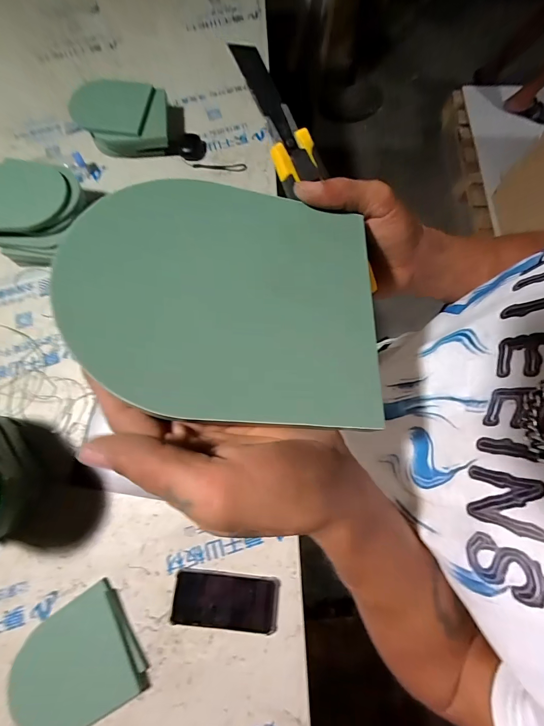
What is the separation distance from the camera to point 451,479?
0.646ft

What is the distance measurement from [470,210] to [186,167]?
4.998ft

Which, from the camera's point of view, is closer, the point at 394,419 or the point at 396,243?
the point at 396,243

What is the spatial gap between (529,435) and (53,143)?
1.059 meters

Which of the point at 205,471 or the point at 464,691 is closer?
the point at 205,471

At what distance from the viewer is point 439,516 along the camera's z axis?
20.7 centimetres

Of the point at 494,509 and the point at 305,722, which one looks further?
the point at 305,722

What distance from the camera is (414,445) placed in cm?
24.6

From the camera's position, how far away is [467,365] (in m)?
0.219

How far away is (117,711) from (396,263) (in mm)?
720

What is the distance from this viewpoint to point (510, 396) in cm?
18.3

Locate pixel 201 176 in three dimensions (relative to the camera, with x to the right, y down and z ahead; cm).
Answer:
(-17.6, -46.5, 79.0)

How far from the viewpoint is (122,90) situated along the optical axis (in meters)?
0.731

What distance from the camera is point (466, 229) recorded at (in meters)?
1.679

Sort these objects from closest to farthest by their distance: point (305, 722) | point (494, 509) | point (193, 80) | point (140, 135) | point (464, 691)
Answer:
1. point (494, 509)
2. point (464, 691)
3. point (305, 722)
4. point (140, 135)
5. point (193, 80)

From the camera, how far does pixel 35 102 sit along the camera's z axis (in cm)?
77.6

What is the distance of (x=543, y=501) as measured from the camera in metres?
0.148

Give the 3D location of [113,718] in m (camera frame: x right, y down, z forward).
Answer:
(-0.236, 0.530, 0.471)

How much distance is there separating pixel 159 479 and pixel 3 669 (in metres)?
0.664

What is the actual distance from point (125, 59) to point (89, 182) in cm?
41.1

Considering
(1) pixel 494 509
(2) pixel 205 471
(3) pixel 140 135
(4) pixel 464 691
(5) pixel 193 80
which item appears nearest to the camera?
(2) pixel 205 471

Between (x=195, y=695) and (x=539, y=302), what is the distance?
0.684 metres

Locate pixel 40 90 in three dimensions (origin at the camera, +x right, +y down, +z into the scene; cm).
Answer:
(-56.4, -66.4, 77.1)
